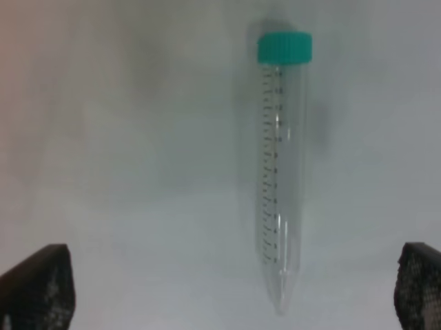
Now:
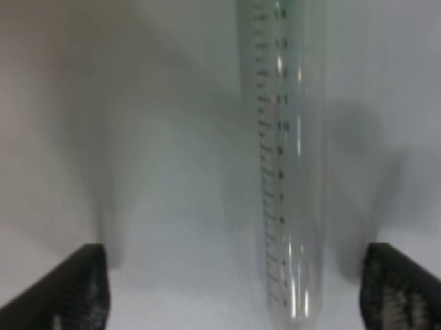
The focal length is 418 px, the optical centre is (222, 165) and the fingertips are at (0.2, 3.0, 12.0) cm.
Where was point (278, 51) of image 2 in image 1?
[277, 111]
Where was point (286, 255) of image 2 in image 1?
[277, 225]
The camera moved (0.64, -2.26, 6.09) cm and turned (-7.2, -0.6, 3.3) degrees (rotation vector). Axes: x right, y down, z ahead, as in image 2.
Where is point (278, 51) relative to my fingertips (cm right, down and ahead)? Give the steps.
Match in image 1: (277, 111)
Lens distortion: small
Without the rotation = (277, 111) rotated by (7.2, 0.6, -3.3) degrees = (278, 53)
Shift in y = 53 − 51 = 2 px, too small to triangulate
Depth by eye ≈ 11.4 cm
Right of the camera = (x − centre x) × depth / focal length = (278 − 222) × 11.4 / 418 = 1.5 cm
Down from the camera = (y − centre y) × depth / focal length = (51 − 165) × 11.4 / 418 = -3.1 cm
From the fingertips = (right, down, depth) − fingertips = (1.5, -3.1, 11.4) − (0.2, 3.0, 12.0) = (1.3, -6.1, -0.6) cm
Between the fingers? no
